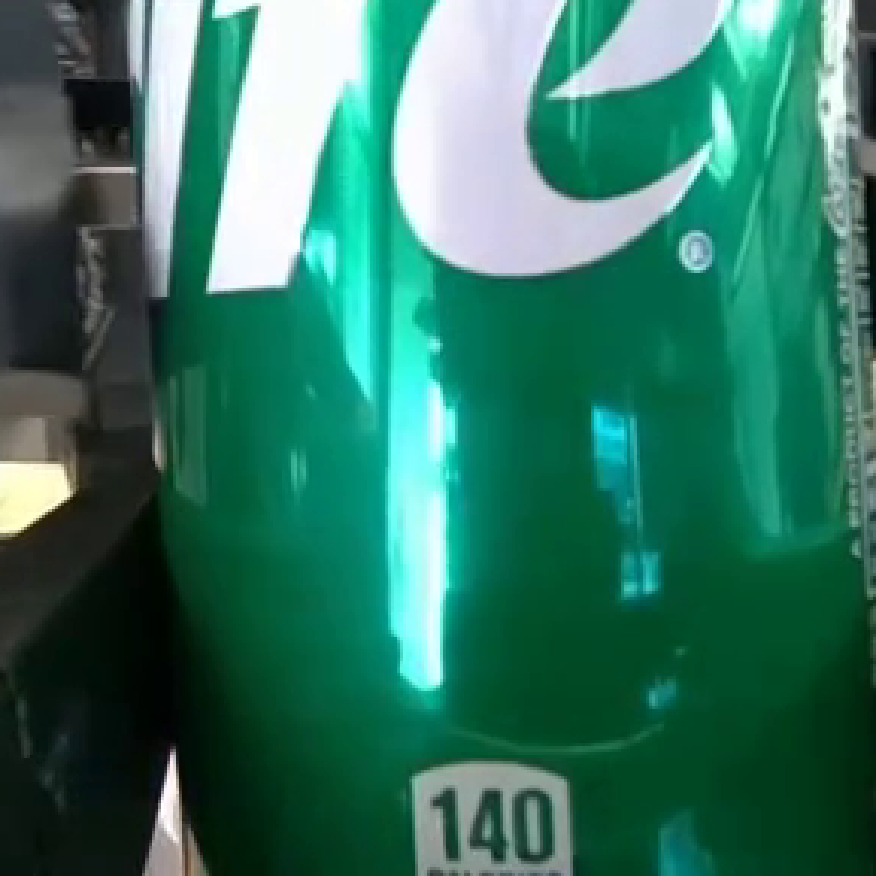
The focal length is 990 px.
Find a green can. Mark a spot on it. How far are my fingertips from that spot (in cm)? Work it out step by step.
Where the fingertips would meet: pixel (509, 495), depth: about 10.9 cm
Green can: pixel (492, 4), depth: about 7.0 cm
Forward = object depth - fingertip depth = 7.0 - 10.9 = -3.9 cm
Right of the fingertips: about -0.5 cm
Down from the fingertips: about -4.1 cm
Straight-line distance = sqrt(forward^2 + right^2 + down^2) = sqrt((-3.9)^2 + (-0.5)^2 + (-4.1)^2) = 5.7 cm
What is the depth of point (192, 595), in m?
0.083
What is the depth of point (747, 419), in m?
0.073
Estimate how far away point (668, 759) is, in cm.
7.1
